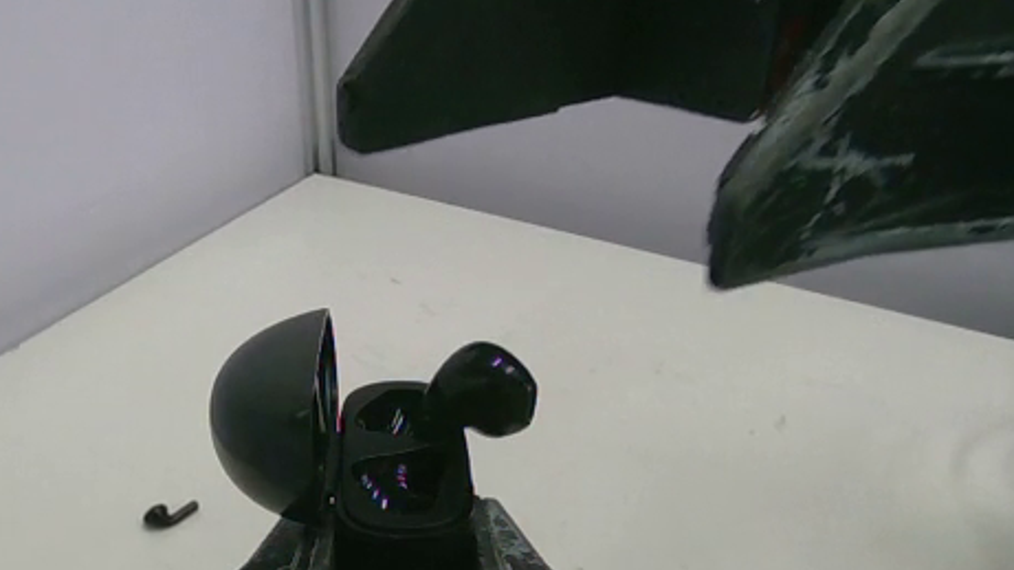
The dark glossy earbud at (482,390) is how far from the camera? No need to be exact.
5 in.
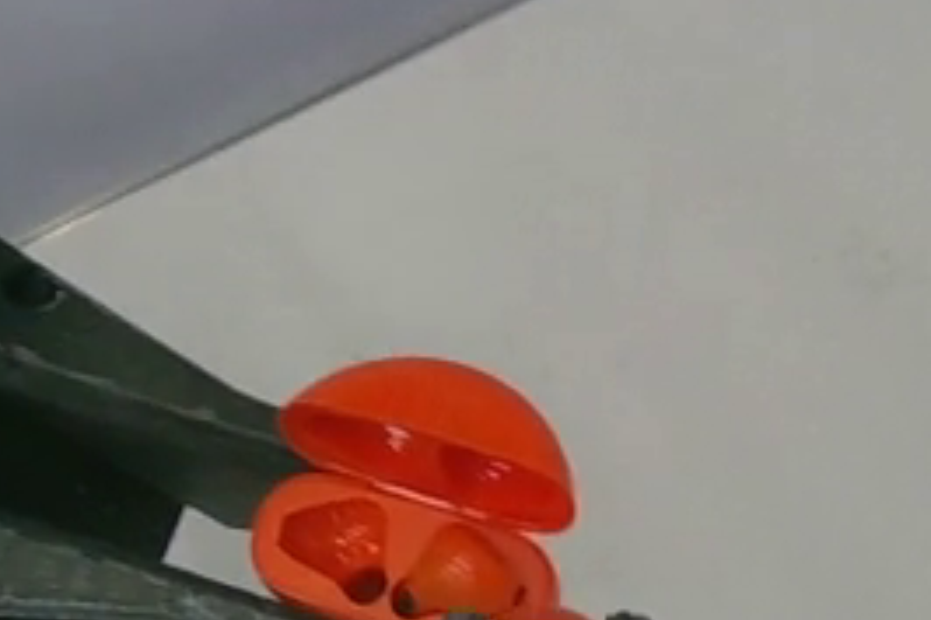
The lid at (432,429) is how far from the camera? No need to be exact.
8 in.
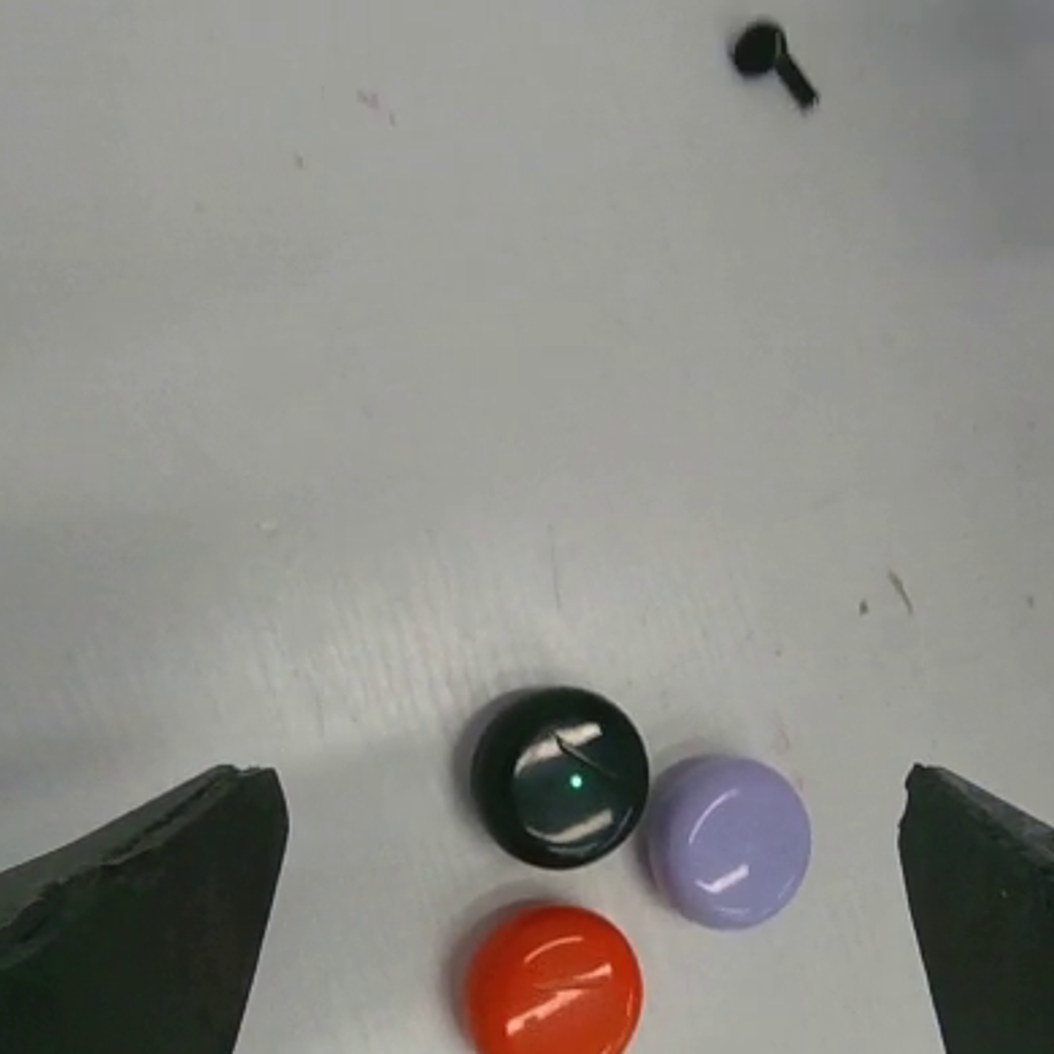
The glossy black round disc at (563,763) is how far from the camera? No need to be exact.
11 in.
